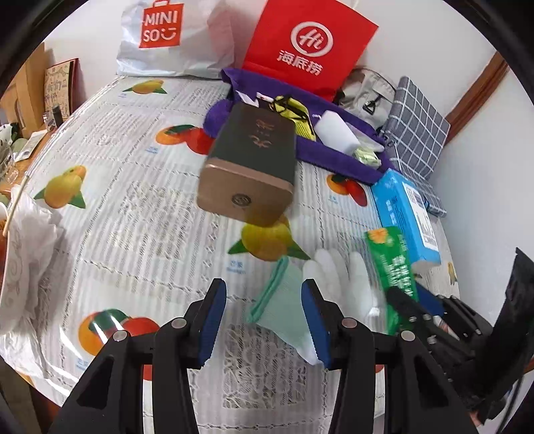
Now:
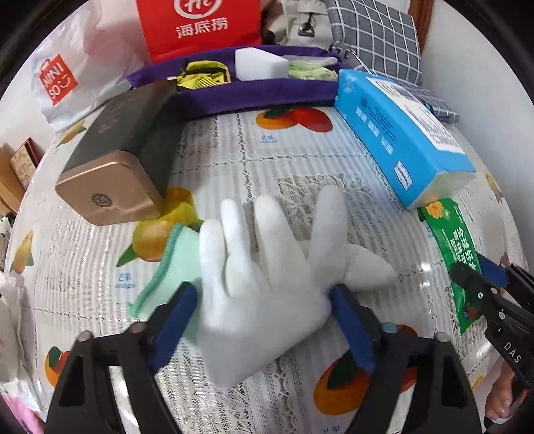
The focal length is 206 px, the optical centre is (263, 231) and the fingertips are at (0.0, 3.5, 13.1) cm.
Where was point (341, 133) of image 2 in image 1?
[370, 210]
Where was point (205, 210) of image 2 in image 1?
[297, 237]
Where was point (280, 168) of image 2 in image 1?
[338, 224]
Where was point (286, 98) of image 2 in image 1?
[349, 173]
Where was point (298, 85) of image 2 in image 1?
[361, 168]
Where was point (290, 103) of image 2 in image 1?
[348, 176]
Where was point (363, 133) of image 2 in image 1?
[384, 216]
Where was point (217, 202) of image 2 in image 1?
[304, 234]
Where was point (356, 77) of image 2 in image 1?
[397, 180]
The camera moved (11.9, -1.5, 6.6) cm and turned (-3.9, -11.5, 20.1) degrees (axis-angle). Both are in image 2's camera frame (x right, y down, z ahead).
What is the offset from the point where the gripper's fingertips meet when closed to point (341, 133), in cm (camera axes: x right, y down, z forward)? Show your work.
Match in image 1: (370, 210)
Lens distortion: too large to triangulate
Depth ≈ 18.9 cm
Right of the camera ≈ 8.2 cm
Down from the camera ≈ -10.4 cm
From the fingertips = (right, down, depth) − fingertips = (8.2, -10.4, 18.9) − (0.0, 3.5, 13.1) = (8.2, -13.9, 5.8) cm
Would the fingertips close on that exact spot? no
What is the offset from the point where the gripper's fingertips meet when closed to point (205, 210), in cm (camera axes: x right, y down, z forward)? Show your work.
Match in image 1: (297, 237)
Lens distortion: small
Corrected for the turn = (297, 237) rotated by (3.9, 11.5, -20.1) degrees = (338, 203)
Disparity in x = 338 − 205 = 133 px
Pixels from centre = 338 − 263 = 75 px
Depth = (focal length × move right − pixels from centre × move ahead) / disparity = (206 × 11.9 − 75 × 6.6) / 133 = (2451.4 − 495) / 133 = 1956.4 / 133 = 14.7 cm
Right of the camera ≈ -4.3 cm
Down from the camera ≈ -1.6 cm
From the fingertips = (right, down, depth) − fingertips = (-4.3, -1.6, 14.7) − (0.0, 3.5, 13.1) = (-4.3, -5.1, 1.6) cm
Would the fingertips close on that exact spot? no
